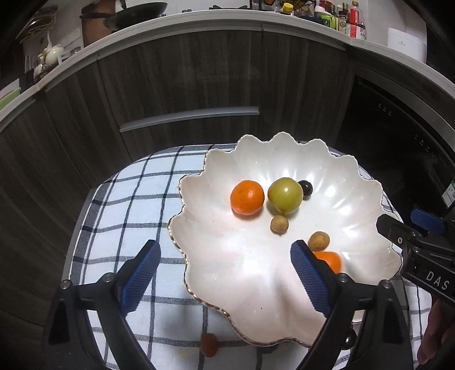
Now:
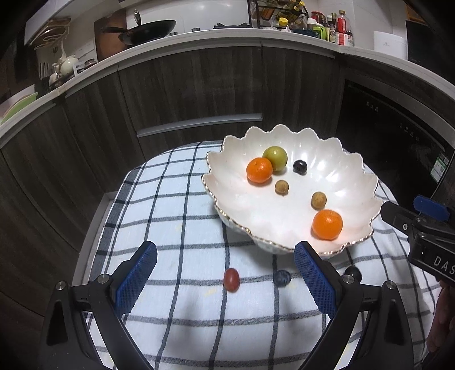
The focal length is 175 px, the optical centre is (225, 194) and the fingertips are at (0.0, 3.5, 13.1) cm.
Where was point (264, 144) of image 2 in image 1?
[260, 158]
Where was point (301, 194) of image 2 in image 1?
[301, 232]
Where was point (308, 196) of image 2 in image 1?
[308, 235]
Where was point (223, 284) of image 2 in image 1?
[200, 348]
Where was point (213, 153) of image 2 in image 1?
[189, 178]
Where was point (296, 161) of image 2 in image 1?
[299, 181]
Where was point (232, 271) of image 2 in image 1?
[209, 337]
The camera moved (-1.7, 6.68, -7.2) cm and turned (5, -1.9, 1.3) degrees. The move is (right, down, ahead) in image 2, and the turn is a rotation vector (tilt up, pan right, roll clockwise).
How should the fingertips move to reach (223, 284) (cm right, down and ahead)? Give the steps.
Match in image 1: (200, 348)
Lens distortion: too large to triangulate
Depth ≈ 18.5 cm
Right of the camera ≈ -0.1 cm
Down from the camera ≈ 10.5 cm
From the fingertips = (right, down, depth) - fingertips = (-0.1, 10.5, 18.5) - (0.0, 3.5, 13.1) = (-0.1, 7.0, 5.4) cm
Between the fingers? no
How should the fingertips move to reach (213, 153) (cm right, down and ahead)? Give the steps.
Match in image 1: (189, 178)
Lens distortion: small
With the camera's turn undone = (189, 178) rotated by (-5, 1.9, -1.3) degrees = (195, 194)
Disparity in y = 194 - 153 = 41 px
Pixels from centre = 194 - 194 = 0 px
Depth = (focal length × move down - pixels from centre × move ahead) / disparity = (175 × 6.68 - 0 × (-7.2)) / 41 = (1169 - 0) / 41 = 1169 / 41 = 28.5 cm
Right of the camera = (x - centre x) × depth / focal length = (213 - 225) × 28.5 / 175 = -2.0 cm
Down from the camera = (y - centre y) × depth / focal length = (153 - 194) × 28.5 / 175 = -6.7 cm
From the fingertips = (right, down, depth) - fingertips = (-2.0, -6.7, 28.5) - (0.0, 3.5, 13.1) = (-2.0, -10.2, 15.4) cm
Between the fingers? no
